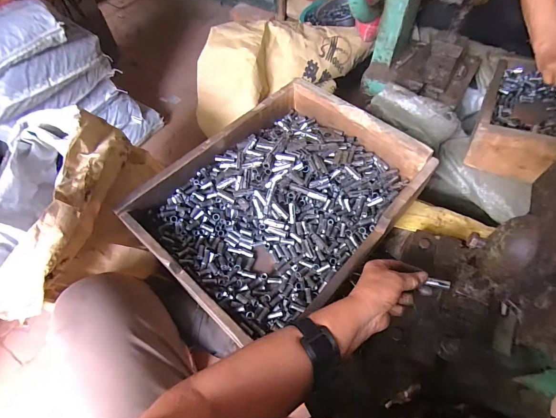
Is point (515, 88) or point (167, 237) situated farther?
point (515, 88)

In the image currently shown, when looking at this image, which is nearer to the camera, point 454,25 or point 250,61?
point 454,25

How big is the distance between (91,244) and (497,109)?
83.0 centimetres

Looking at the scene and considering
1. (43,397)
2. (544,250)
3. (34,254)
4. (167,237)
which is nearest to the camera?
(544,250)

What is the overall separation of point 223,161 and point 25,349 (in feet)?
2.365

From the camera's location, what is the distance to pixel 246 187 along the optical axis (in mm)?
581

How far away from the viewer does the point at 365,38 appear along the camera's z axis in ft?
2.526

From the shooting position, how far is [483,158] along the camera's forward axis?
61.6 cm

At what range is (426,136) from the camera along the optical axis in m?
0.627

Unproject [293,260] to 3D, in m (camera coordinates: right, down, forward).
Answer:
(0.026, 0.091, 0.554)

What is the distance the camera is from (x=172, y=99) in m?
1.330

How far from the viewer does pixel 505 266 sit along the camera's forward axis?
319mm

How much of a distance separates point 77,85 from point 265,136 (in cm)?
68.9

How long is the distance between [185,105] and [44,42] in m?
0.543

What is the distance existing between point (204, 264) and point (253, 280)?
0.288 feet

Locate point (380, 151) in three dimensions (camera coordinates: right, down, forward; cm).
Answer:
(19.5, -11.0, 60.1)

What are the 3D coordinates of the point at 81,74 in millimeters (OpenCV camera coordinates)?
(-589, -402, 933)

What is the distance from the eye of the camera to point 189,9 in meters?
1.587

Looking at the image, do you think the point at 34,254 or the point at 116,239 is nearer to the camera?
the point at 34,254

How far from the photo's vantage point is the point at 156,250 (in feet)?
1.609

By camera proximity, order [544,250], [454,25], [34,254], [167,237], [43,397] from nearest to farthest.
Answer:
1. [544,250]
2. [34,254]
3. [167,237]
4. [454,25]
5. [43,397]

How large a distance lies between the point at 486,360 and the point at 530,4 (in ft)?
2.400

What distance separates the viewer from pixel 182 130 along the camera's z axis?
1.300 m
